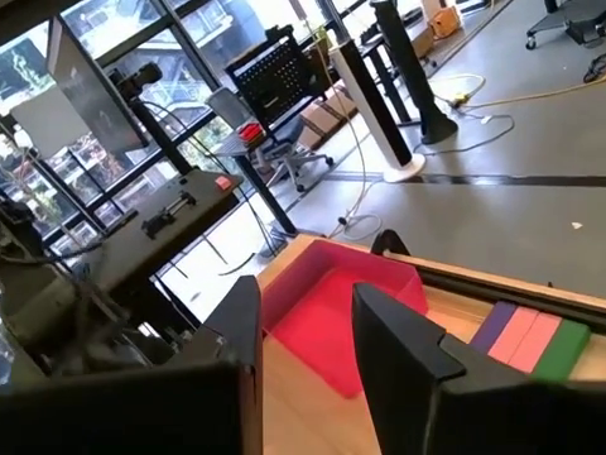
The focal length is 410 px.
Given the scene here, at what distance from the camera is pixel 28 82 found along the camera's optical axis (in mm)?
2999

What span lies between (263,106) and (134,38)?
1293 millimetres

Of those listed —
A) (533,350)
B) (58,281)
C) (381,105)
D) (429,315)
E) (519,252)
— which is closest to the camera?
(58,281)

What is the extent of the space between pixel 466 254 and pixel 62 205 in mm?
2882

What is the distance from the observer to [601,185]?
1.80 meters

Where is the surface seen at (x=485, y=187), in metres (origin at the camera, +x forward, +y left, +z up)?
(2.244, -0.989, 0.216)

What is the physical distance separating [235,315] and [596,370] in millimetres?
438

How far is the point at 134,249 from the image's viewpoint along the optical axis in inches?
41.52

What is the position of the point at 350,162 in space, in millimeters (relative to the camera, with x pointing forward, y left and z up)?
(3521, -402, 555)

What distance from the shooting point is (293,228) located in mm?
2952

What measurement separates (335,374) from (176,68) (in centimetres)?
320.7

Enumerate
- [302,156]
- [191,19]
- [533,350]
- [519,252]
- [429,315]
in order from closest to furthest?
1. [533,350]
2. [429,315]
3. [519,252]
4. [191,19]
5. [302,156]

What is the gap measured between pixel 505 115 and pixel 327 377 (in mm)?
2722

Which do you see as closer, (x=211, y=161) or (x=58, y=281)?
(x=58, y=281)

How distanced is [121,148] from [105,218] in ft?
8.01

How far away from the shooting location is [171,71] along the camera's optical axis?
3210 mm

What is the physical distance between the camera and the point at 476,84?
327.3 cm

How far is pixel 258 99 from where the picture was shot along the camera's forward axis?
244.4 centimetres

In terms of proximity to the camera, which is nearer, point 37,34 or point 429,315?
point 429,315

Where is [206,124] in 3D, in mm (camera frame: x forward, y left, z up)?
(3244, 771, 820)

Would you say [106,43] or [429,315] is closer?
[429,315]

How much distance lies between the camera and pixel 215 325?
77mm

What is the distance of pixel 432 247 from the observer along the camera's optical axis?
2.08 m
